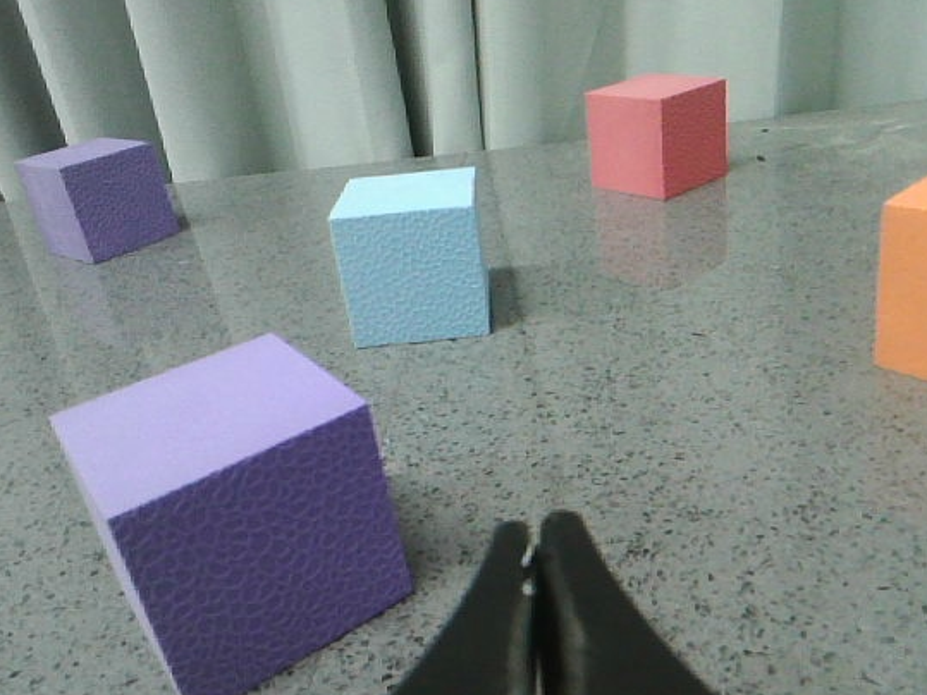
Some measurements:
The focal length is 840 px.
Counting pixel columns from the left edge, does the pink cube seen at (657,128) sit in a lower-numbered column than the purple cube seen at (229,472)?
No
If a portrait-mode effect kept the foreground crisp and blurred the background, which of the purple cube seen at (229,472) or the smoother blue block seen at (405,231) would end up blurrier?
The smoother blue block
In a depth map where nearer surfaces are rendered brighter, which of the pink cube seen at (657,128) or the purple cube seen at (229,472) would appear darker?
The pink cube
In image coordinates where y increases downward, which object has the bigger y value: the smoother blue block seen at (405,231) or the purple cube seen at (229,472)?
The purple cube
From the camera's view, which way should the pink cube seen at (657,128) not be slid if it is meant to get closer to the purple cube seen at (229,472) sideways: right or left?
Right
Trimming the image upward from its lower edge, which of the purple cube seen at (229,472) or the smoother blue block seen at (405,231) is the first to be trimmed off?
The purple cube
